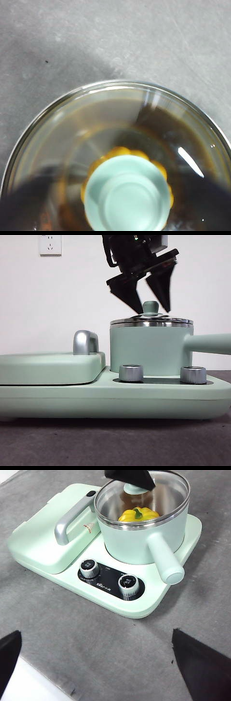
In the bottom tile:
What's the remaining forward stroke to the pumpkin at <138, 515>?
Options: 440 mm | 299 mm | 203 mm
299 mm
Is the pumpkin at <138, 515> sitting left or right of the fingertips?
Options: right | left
right
